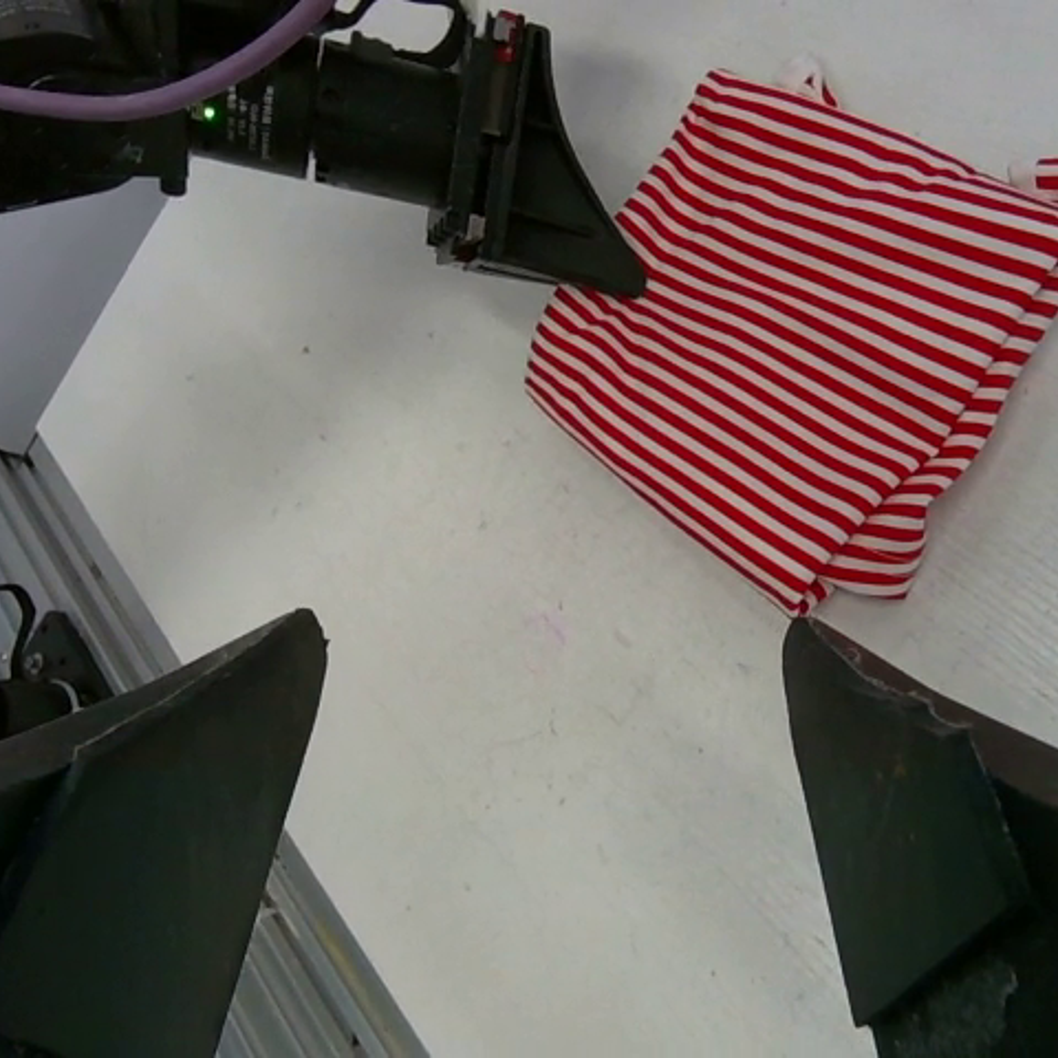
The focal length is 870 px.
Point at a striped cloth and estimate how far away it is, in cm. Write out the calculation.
Pixel: (810, 373)
Edge pixels: (684, 525), (907, 137)
Span in the image = sqrt((907 - 684)^2 + (525 - 137)^2) = 448 px
Actual span ≈ 18.1 cm
Distance = focal length * actual span / span in the image = 870 * 18.1 / 448 = 35.1 cm
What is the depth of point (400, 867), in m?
0.430
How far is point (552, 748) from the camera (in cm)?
40.1
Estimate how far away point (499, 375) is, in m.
0.467
